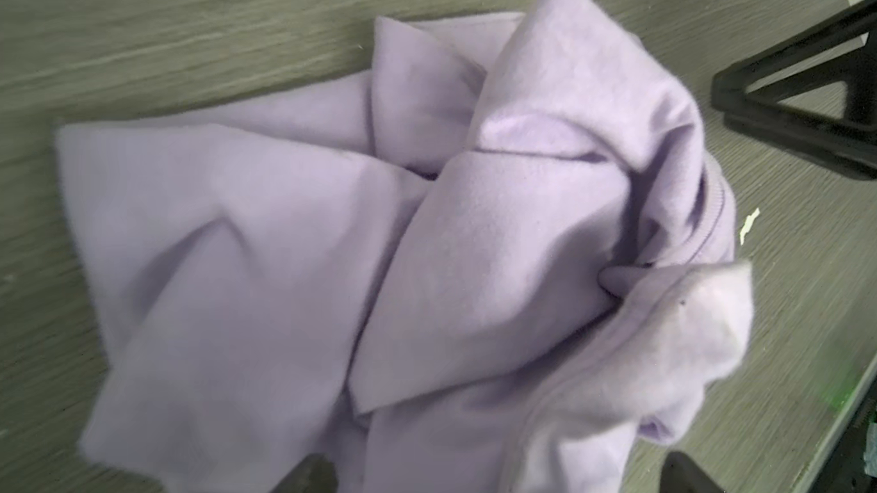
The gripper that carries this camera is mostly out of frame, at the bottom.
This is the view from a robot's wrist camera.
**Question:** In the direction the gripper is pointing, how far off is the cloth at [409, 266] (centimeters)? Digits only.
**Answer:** 4.9

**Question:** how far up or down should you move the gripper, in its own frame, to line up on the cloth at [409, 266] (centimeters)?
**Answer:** up by 2.4

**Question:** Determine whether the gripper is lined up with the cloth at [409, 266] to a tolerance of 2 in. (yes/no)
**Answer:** Yes.

